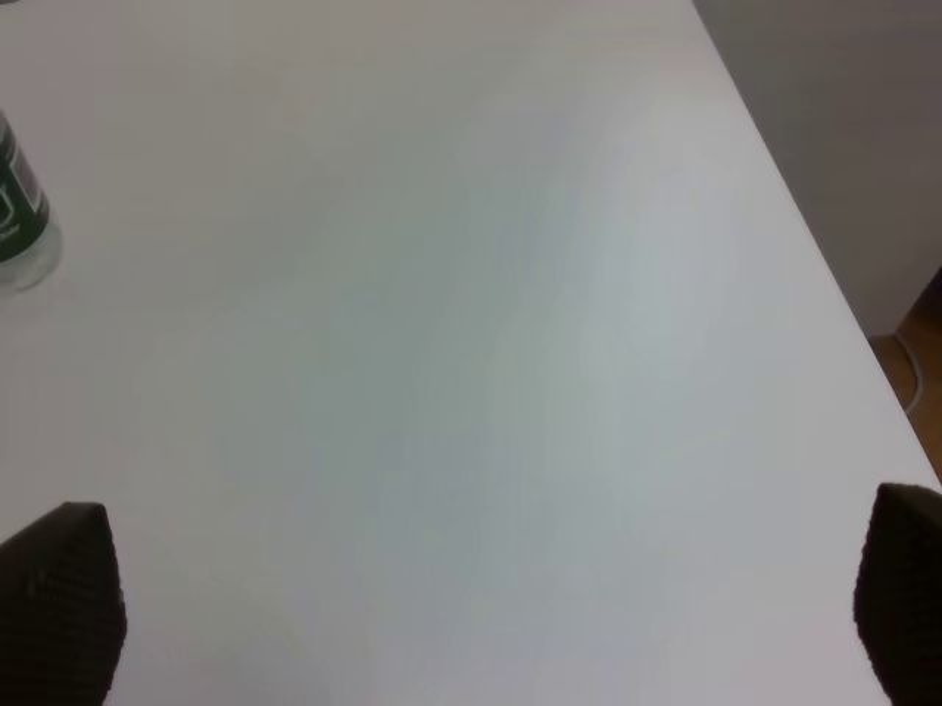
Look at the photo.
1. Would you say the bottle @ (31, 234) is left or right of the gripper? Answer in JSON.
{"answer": "left"}
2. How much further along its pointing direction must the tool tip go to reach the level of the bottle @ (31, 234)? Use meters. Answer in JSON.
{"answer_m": 0.30}
